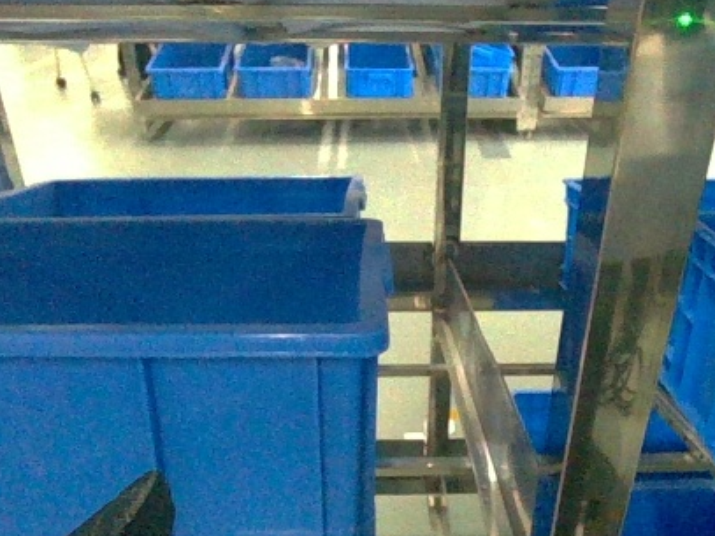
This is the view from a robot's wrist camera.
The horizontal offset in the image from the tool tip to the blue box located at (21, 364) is 22.8 cm left.
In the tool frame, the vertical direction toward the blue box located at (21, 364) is down.
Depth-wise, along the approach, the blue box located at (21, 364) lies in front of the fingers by 26.4 cm.
